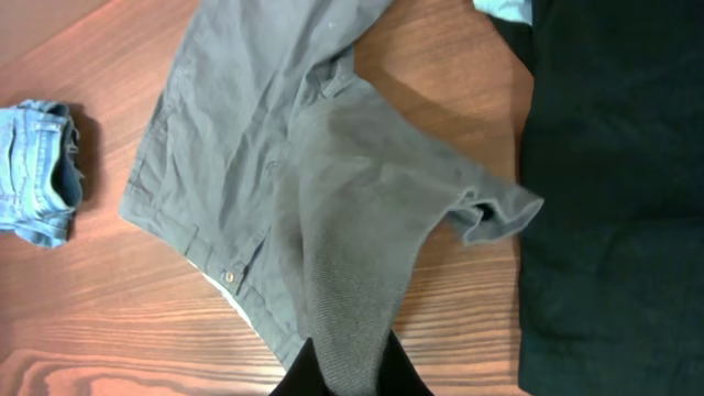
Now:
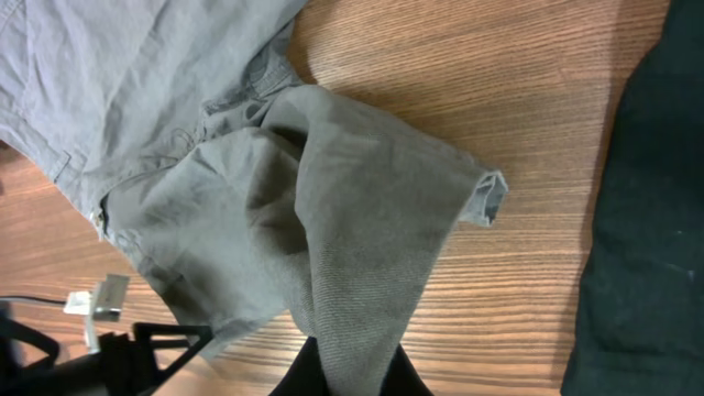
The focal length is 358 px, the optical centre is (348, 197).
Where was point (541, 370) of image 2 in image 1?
[502, 366]
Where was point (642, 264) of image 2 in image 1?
[558, 263]
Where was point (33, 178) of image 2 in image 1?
[103, 223]
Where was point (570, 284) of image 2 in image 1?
[512, 285]
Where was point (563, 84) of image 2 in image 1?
[485, 139]
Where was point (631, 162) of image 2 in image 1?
[536, 188]
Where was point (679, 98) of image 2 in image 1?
[554, 144]
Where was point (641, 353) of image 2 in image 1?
[572, 340]
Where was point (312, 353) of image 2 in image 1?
on the gripper
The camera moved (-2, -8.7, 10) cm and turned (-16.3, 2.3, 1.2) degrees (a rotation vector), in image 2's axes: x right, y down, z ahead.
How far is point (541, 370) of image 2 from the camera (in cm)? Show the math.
Match in image 1: (502, 366)
Lens distortion: small
Without the rotation = (502, 366) rotated by (16.3, -2.3, -1.2) degrees = (475, 249)
Shift in y = 249 - 370 = -121 px
Pixels from centre = 249 - 197 = 52 px
Depth = (focal length × move down - pixels from centre × move ahead) / shift = (358 × (-8.7) - 52 × 10) / (-121) = (-3114.6 - 520) / (-121) = -3634.6 / (-121) = 30.0 cm
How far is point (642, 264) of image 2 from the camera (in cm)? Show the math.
Match in image 1: (558, 263)
Lens distortion: small
Without the rotation = (558, 263) rotated by (16.3, -2.3, -1.2) degrees = (537, 156)
Shift in y = 156 - 264 = -108 px
Pixels from centre = 156 - 197 = -41 px
Depth = (focal length × move down - pixels from centre × move ahead) / shift = (358 × (-8.7) - (-41) × 10) / (-108) = (-3114.6 - (-410)) / (-108) = -2704.6 / (-108) = 25.0 cm
